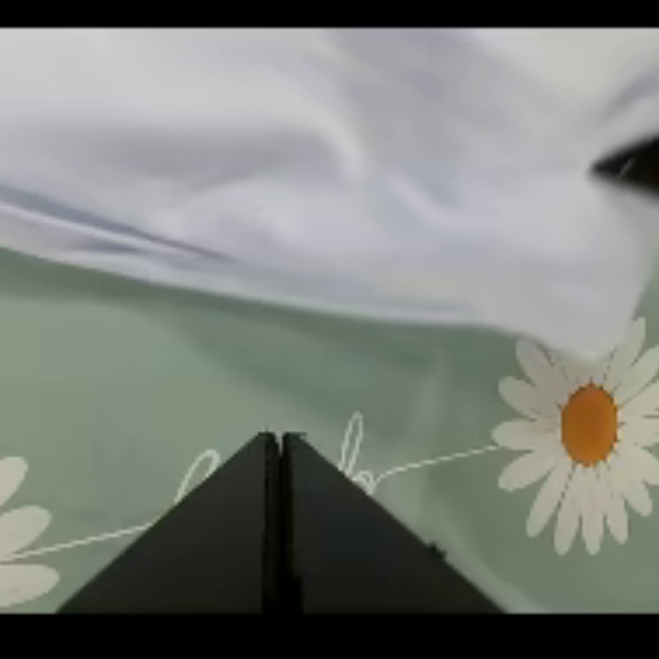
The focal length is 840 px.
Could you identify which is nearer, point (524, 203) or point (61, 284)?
point (61, 284)

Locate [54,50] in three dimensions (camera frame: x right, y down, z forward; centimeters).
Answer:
(-9.3, -9.5, 28.1)

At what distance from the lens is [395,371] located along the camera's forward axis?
0.35m

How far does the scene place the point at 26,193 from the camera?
10.88 inches

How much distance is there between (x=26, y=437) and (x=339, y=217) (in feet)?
0.48

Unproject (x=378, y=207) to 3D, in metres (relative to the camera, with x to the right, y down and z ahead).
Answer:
(0.020, -0.050, 0.348)

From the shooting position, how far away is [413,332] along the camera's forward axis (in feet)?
1.17

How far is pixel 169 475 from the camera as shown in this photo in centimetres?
30.0

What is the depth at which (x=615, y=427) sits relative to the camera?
0.42 metres

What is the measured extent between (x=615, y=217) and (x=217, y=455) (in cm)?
23.4

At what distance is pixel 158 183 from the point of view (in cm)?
30.0

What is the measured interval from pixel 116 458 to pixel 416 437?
0.424 feet

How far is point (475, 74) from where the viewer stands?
0.37 m

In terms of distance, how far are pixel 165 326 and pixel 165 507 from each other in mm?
65

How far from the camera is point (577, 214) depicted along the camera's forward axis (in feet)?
1.33

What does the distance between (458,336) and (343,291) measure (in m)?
0.06

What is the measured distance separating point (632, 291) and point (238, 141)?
221 mm

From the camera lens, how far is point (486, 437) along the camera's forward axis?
0.38m

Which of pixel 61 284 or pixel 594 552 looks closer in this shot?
pixel 61 284

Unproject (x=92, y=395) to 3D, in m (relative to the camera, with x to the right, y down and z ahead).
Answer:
(-0.082, 0.023, 0.287)
